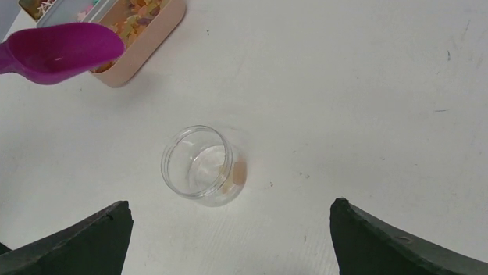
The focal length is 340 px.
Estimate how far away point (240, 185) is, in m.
0.407
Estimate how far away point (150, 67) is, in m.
0.528
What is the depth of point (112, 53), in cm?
38.6
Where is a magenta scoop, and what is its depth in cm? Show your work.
Location: (48, 54)
Endpoints: (25, 30), (32, 81)
Apparent size = √((32 − 25)² + (81 − 30)²) = 51 px
True size ≈ 5.2 cm
Distance from the camera = focal length × true size / apparent size = 340 × 5.2 / 51 = 34.7 cm
